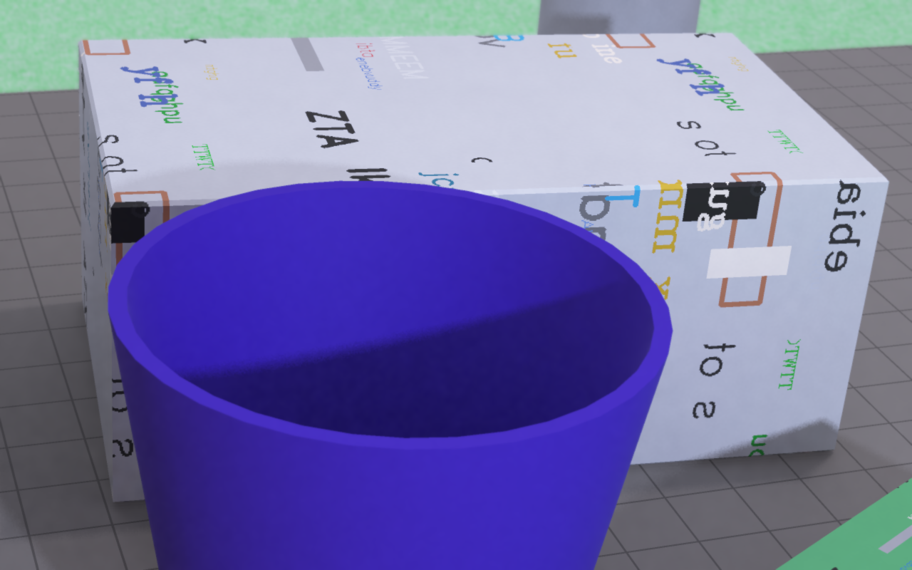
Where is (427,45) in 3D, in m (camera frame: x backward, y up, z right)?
(-0.451, 0.058, -0.007)

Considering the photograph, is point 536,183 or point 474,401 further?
point 536,183

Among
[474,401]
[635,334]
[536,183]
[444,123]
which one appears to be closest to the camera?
[635,334]

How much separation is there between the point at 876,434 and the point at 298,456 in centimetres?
21.4

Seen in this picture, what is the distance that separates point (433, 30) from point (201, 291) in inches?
113.58

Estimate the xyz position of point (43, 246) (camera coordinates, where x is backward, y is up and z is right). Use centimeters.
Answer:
(-49.3, 1.0, -10.9)

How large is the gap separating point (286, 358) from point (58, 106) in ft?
0.856

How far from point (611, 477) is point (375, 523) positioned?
4.2 cm

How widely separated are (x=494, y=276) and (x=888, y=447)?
140 mm

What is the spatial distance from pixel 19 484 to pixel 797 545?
0.544ft

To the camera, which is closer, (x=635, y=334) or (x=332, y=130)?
(x=635, y=334)

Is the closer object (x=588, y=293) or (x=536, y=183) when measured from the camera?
(x=588, y=293)

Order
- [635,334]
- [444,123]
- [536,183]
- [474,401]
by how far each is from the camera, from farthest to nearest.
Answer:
1. [444,123]
2. [536,183]
3. [474,401]
4. [635,334]

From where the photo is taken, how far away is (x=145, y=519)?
387 millimetres

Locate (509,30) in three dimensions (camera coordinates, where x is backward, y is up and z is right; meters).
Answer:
(-3.205, 0.437, 0.091)

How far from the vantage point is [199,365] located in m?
0.329

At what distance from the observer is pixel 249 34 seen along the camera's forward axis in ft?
10.133

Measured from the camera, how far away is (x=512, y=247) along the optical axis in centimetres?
33.7

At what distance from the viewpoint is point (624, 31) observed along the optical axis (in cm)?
57.2

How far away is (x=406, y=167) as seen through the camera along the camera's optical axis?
385mm

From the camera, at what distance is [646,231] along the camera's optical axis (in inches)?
15.39

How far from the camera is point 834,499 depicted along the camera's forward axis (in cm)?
41.4

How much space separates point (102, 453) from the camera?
1.337 ft
